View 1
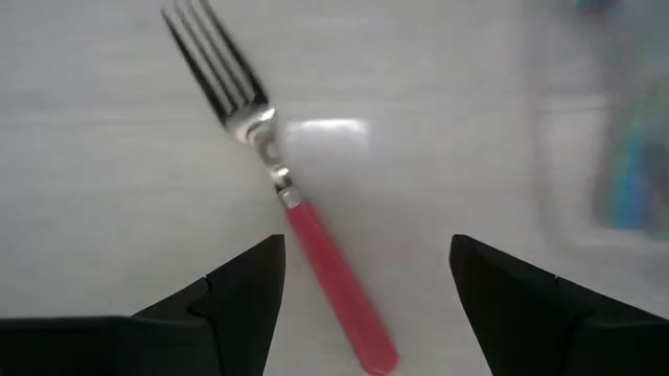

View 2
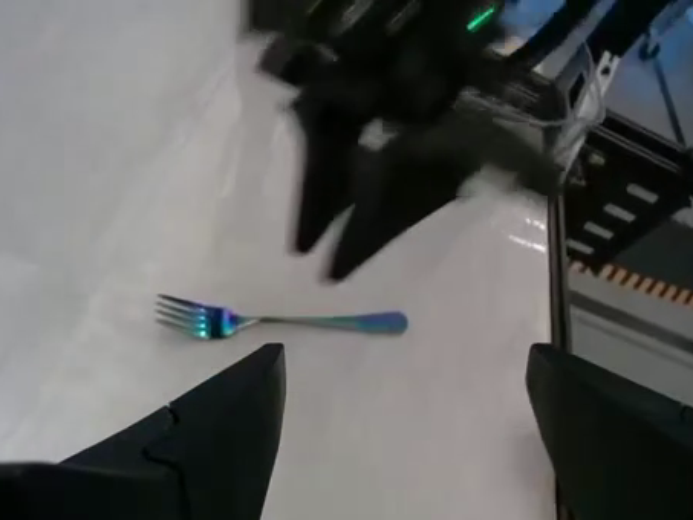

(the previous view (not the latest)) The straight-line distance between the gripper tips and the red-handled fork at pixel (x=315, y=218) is 78 mm.
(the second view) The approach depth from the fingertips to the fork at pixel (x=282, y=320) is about 248 mm.
